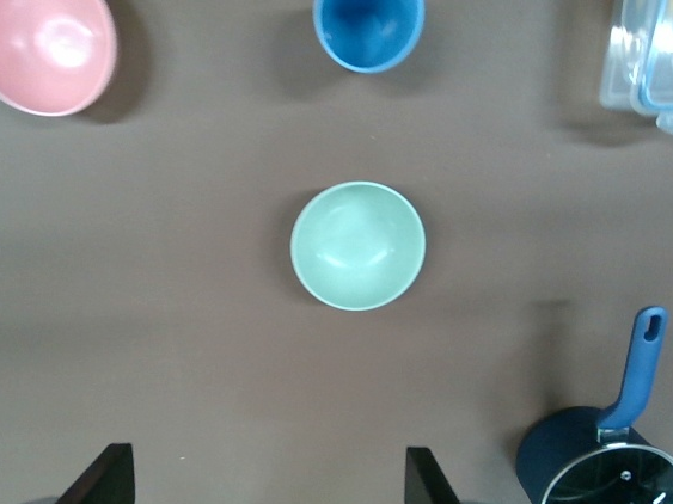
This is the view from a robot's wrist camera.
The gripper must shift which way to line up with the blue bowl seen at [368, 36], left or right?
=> Right, judging by the image.
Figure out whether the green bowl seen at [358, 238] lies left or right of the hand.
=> The green bowl seen at [358, 238]? right.
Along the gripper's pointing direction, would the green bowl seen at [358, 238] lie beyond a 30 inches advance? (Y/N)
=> N.
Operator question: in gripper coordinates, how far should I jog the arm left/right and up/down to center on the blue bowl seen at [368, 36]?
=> Shift 3.0 inches right and 10.7 inches up.
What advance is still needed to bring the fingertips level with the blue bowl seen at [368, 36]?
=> 12.5 inches from the fingertips.
